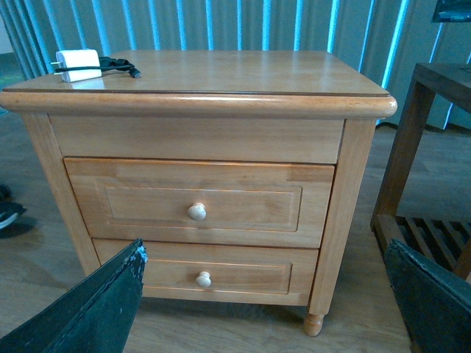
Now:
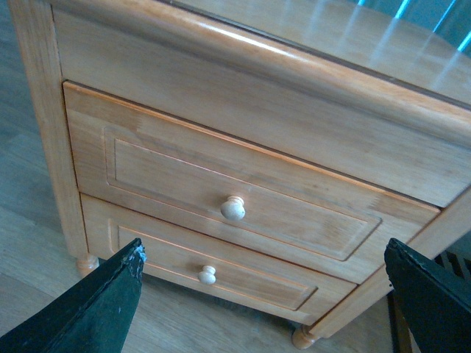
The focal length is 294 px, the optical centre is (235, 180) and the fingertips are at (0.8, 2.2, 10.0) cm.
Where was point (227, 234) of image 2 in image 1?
[204, 237]
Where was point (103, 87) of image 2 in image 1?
[88, 153]
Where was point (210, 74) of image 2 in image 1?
[149, 124]
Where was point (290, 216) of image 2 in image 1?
[239, 206]
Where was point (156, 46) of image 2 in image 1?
[112, 118]
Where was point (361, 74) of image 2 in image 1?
[231, 95]
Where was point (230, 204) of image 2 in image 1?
[192, 208]
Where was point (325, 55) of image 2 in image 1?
[207, 91]
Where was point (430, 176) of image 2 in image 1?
[312, 144]
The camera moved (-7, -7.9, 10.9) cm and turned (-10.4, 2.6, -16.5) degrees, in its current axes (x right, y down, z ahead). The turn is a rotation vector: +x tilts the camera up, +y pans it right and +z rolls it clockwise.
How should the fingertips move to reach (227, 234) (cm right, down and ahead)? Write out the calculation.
Same point in image 1: (204, 237)
Lens distortion: small
With the camera's turn undone = (204, 237) rotated by (10.4, -2.6, 16.5) degrees = (184, 171)
Shift in y = 171 - 234 = -63 px
Pixels from centre = 171 - 180 = -9 px
Depth = (focal length * move down - pixels from centre * move ahead) / shift = (294 * (-7.9) - (-9) * 10.9) / (-63) = (-2322.6 - (-98.1)) / (-63) = -2224.5 / (-63) = 35.3 cm
Right of the camera = (x - centre x) * depth / focal length = (227 - 235) * 35.3 / 294 = -1.0 cm
Down from the camera = (y - centre y) * depth / focal length = (234 - 180) * 35.3 / 294 = 6.5 cm
Offset = (right, down, depth) - fingertips = (-1.0, 6.5, 35.3) - (0.8, 2.2, 10.0) = (-1.8, 4.3, 25.3) cm
Between the fingers? no
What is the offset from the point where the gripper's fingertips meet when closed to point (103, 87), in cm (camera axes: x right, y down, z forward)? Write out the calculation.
Same point in image 1: (88, 153)
Lens distortion: small
With the camera's turn undone = (88, 153) rotated by (10.4, -2.6, 16.5) degrees = (86, 51)
Shift in y = 51 - 87 = -36 px
Pixels from centre = 51 - 180 = -129 px
Depth = (focal length * move down - pixels from centre * move ahead) / shift = (294 * (-7.9) - (-129) * 10.9) / (-36) = (-2322.6 - (-1406.1)) / (-36) = -916.5 / (-36) = 25.5 cm
Right of the camera ≈ -11.6 cm
Down from the camera ≈ -8.2 cm
Offset = (right, down, depth) - fingertips = (-11.6, -8.2, 25.5) - (0.8, 2.2, 10.0) = (-12.4, -10.4, 15.5) cm
Between the fingers? no
